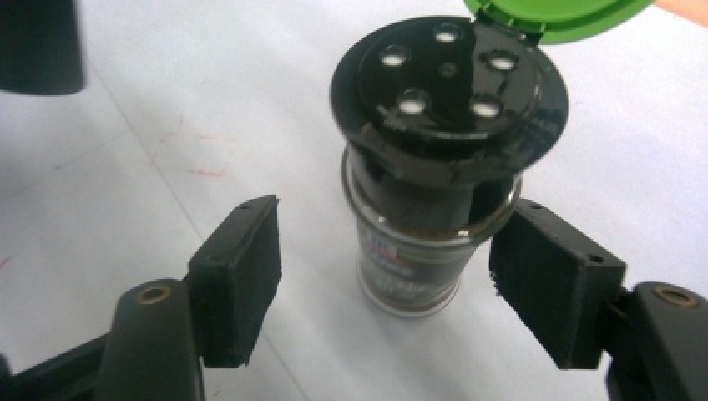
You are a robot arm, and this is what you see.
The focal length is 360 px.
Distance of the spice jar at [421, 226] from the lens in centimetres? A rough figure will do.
8 cm or so.
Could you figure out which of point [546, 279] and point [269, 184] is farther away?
It's point [269, 184].
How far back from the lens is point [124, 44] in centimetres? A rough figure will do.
Somewhere near 24 cm.
